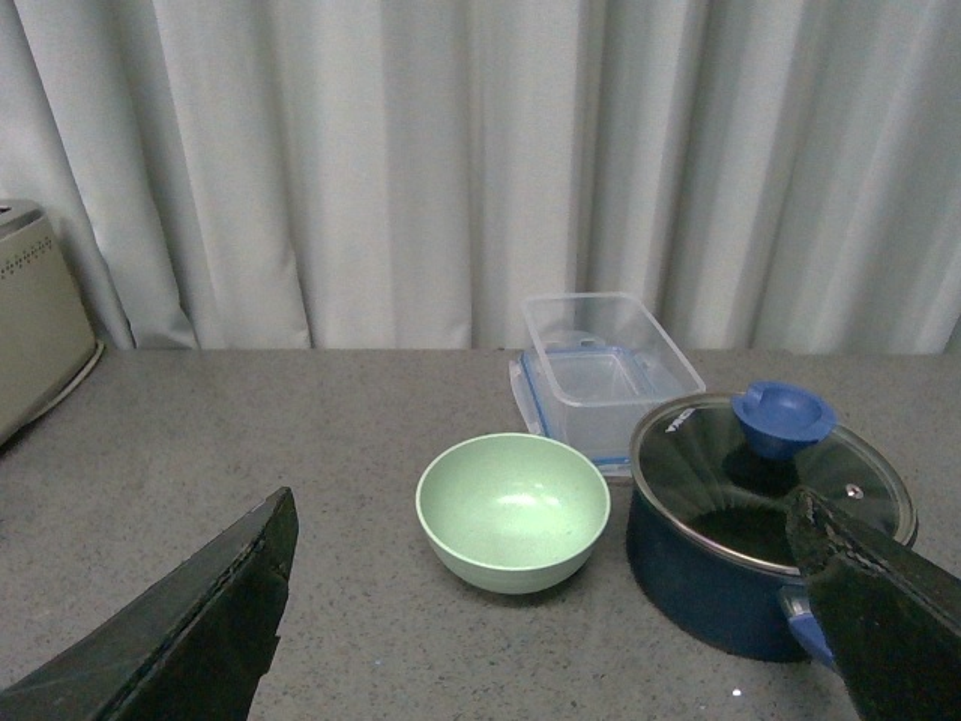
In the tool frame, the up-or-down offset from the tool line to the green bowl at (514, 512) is 10.3 inches down.
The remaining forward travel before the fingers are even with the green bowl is 10.6 inches.
